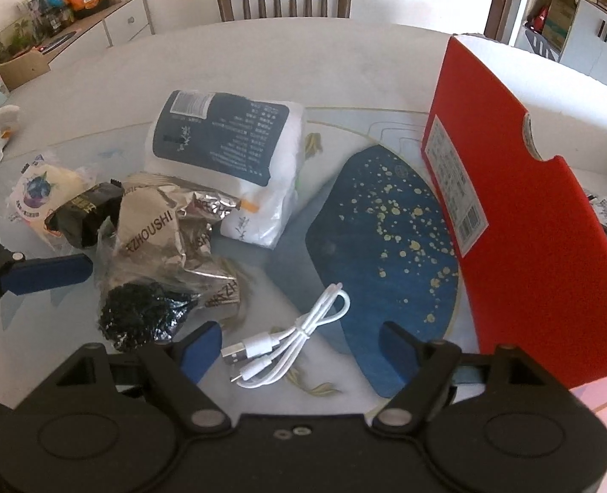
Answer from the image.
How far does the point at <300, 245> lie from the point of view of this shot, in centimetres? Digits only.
20.1

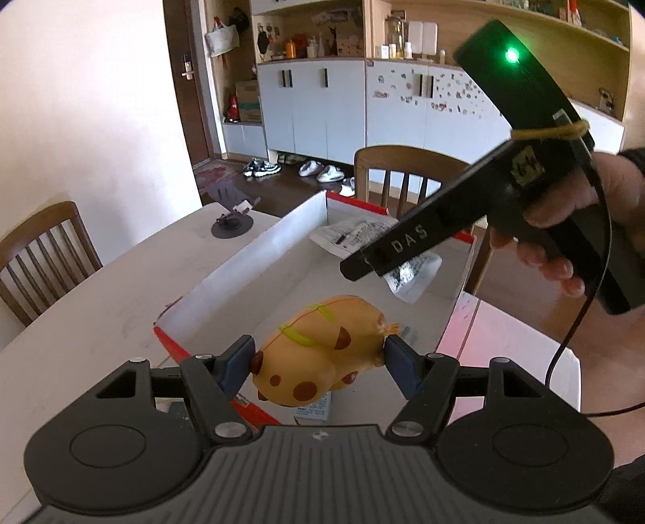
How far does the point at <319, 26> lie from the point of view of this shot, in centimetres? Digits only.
186.3

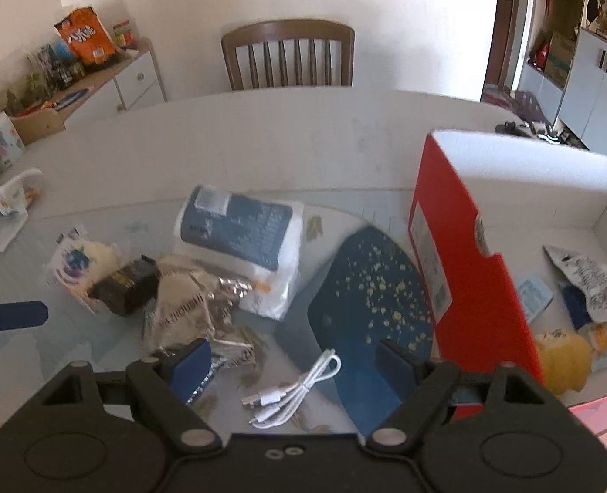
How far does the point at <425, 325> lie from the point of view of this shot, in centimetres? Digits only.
24.1

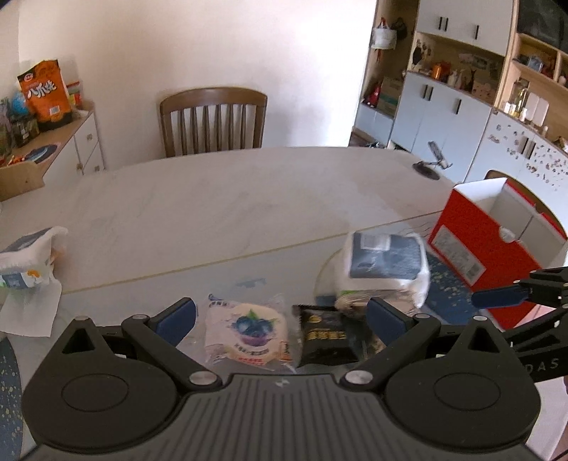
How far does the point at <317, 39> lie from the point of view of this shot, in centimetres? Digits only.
97.1

